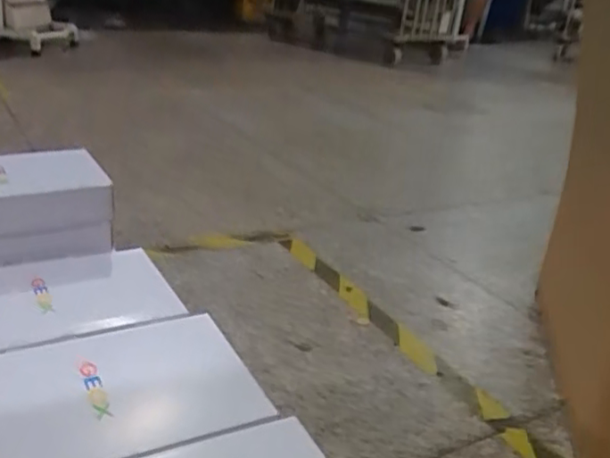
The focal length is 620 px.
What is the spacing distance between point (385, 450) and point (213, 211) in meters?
0.697

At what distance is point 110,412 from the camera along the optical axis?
0.565 meters

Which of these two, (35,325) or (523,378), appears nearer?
(35,325)

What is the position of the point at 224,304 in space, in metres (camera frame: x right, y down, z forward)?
(-0.132, 0.124, 1.003)

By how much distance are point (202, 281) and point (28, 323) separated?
0.403 m

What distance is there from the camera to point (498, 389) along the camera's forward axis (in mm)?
890

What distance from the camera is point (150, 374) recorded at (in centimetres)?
61.3

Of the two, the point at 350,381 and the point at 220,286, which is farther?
the point at 220,286

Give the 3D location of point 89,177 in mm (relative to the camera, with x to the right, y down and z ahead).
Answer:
(-302, -73, 850)

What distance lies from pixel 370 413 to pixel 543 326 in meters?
0.384

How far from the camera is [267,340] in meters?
0.903

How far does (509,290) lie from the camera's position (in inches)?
45.24

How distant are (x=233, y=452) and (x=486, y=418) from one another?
1.324 feet

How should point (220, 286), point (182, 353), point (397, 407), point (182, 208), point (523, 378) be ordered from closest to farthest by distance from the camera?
point (182, 353) → point (397, 407) → point (523, 378) → point (220, 286) → point (182, 208)

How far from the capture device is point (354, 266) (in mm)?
1157

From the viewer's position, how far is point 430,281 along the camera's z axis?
1.145m

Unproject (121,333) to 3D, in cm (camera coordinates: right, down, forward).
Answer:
(-20.1, 11.5, 66.7)

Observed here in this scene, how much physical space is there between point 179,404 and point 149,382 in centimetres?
4.5

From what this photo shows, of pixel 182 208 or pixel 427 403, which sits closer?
pixel 427 403

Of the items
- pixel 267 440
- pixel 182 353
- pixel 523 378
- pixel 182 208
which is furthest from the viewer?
pixel 182 208

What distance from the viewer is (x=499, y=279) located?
1.174 m

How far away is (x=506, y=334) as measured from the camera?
39.58 inches

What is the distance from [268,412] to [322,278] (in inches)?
21.41
